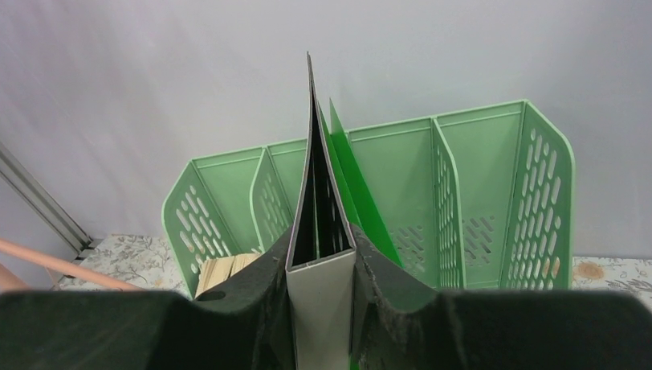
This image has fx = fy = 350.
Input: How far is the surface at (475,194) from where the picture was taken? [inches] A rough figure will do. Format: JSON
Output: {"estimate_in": 14}
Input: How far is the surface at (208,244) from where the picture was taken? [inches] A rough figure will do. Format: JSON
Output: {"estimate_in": 14}
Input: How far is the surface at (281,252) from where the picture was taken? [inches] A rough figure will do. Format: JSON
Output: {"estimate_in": 4}
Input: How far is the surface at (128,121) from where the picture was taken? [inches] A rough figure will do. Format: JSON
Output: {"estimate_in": 21}
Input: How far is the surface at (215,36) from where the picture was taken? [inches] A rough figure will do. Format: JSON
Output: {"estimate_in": 16}
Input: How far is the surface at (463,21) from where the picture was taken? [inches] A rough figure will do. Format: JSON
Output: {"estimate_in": 13}
